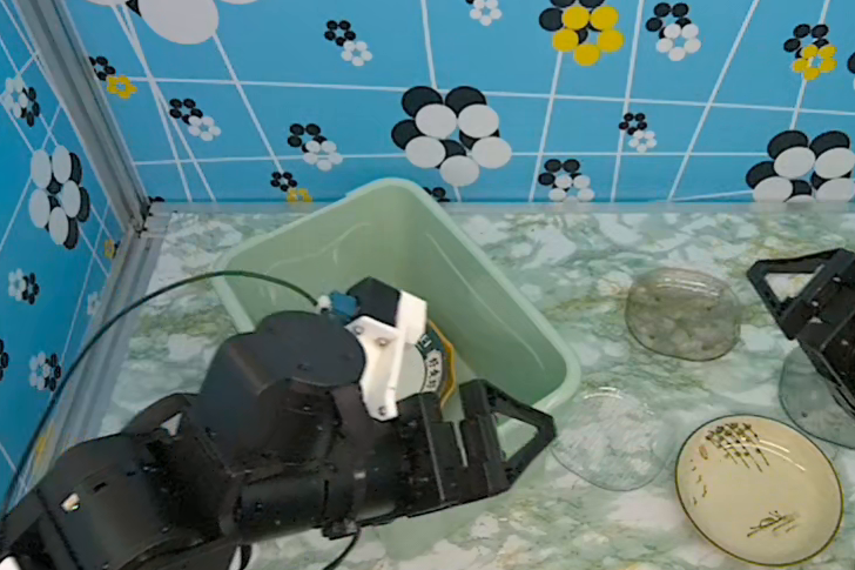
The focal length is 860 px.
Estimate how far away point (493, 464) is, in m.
0.48
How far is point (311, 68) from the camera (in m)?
1.10
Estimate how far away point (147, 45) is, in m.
1.06
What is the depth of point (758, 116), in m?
1.16
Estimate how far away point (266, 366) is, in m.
0.40
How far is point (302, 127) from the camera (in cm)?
117.2
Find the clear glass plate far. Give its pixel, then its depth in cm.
(687, 313), 111.4 cm
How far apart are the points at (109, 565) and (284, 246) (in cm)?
60.3
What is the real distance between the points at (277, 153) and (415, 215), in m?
0.33
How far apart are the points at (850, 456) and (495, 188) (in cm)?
58.7
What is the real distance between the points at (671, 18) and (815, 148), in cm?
30.9
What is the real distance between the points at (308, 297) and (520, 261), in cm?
66.3
